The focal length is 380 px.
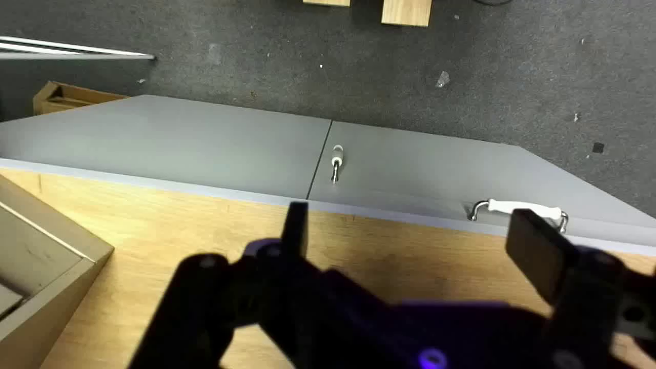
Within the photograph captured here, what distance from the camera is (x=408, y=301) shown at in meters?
0.435

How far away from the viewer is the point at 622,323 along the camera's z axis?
0.113 metres

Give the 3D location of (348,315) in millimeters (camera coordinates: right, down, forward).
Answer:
(4, 30, 87)

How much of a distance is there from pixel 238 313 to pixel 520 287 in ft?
1.326

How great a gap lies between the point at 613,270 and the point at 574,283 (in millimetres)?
23

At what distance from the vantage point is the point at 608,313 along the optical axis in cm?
8.6

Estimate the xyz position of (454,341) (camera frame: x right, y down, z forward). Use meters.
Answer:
(0.028, 0.036, 0.086)

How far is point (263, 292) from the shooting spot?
0.107 meters

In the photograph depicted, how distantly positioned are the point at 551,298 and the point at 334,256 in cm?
30.3

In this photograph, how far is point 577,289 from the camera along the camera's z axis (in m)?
0.094

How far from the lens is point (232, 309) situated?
113mm

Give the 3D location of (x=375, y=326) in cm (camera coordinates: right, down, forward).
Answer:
(1.0, 3.1, 8.2)

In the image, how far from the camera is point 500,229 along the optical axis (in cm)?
41.3

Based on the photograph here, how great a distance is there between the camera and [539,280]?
0.442ft

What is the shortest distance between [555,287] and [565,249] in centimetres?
1.3

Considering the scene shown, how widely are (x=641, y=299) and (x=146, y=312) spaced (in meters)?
0.469

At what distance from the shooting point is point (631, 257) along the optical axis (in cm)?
41.6
